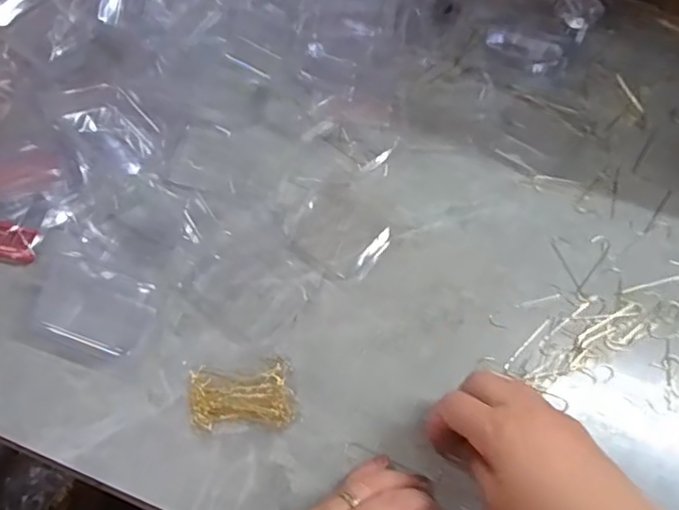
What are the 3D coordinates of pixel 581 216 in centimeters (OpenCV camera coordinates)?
(19.2, -3.0, 51.9)

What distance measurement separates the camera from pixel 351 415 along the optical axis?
0.412 metres

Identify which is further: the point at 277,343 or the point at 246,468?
the point at 277,343

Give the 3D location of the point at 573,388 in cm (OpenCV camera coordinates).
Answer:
(15.7, 9.3, 43.7)

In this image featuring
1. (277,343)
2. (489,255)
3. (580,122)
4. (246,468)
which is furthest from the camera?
(580,122)

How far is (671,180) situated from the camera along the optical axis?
551 mm

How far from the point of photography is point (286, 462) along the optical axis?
0.391 metres

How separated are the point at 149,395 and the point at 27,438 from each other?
0.292 ft

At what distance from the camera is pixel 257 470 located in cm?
38.6

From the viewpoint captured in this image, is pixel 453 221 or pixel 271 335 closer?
pixel 271 335

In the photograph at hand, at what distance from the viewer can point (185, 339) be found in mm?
427

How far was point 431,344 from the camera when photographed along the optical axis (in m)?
0.445

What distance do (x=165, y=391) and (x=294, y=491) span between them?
4.43 inches

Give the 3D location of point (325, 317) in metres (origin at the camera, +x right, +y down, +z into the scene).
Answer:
(-0.013, 0.048, 0.447)

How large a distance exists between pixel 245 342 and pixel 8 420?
17.8 cm

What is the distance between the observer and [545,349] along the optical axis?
1.475 ft

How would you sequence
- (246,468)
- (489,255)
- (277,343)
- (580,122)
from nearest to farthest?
1. (246,468)
2. (277,343)
3. (489,255)
4. (580,122)

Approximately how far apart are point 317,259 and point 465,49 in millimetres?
282

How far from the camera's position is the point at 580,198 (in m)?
0.529

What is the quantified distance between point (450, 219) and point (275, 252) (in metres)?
0.147

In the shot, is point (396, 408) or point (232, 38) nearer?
point (396, 408)

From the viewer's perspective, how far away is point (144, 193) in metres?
0.472

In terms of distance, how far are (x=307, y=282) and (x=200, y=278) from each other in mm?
85
